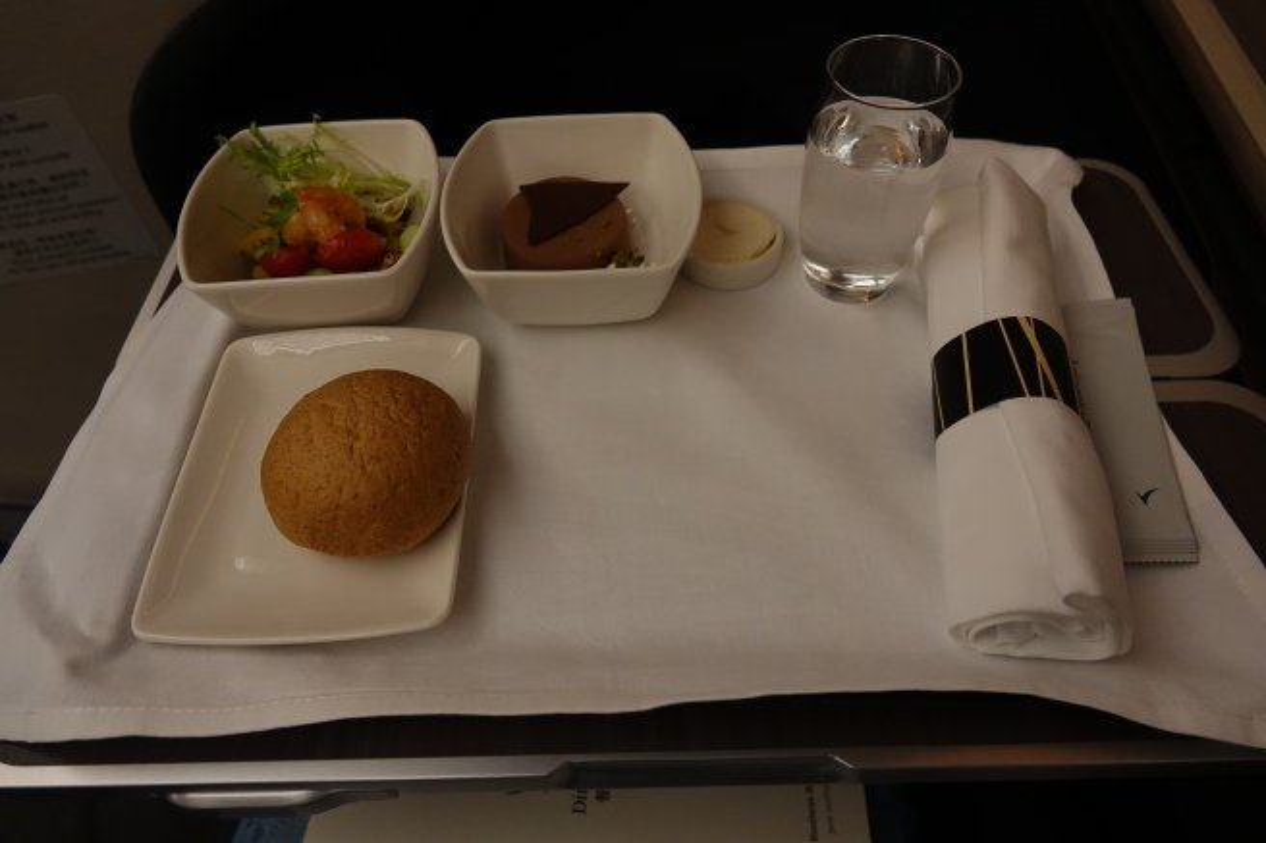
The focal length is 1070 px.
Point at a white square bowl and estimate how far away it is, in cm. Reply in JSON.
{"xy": [305, 294], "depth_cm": 45.5}
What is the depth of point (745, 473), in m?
0.434
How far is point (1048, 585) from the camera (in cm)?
36.4
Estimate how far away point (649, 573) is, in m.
0.405
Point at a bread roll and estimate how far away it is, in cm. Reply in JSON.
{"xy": [367, 463], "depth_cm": 40.0}
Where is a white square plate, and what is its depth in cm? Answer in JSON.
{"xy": [240, 533], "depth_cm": 41.7}
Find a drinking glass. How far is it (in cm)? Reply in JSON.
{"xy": [873, 163], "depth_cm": 45.1}
